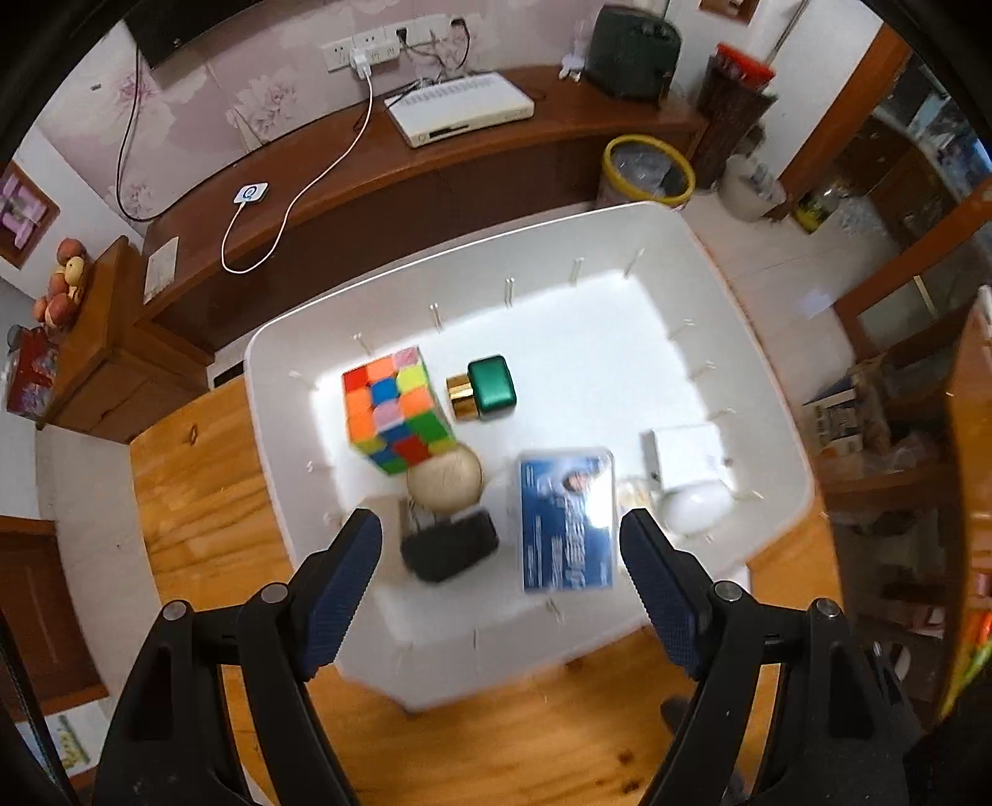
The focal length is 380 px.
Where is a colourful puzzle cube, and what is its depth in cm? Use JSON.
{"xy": [397, 415], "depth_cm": 19.9}
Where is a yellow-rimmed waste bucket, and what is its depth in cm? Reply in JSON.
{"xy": [648, 170], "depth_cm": 78.2}
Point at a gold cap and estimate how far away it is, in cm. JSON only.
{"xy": [463, 397], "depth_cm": 23.9}
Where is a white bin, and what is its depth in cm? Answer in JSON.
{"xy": [774, 397], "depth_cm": 19.1}
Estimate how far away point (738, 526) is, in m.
0.208
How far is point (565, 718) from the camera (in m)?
0.217
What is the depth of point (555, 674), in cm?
22.6
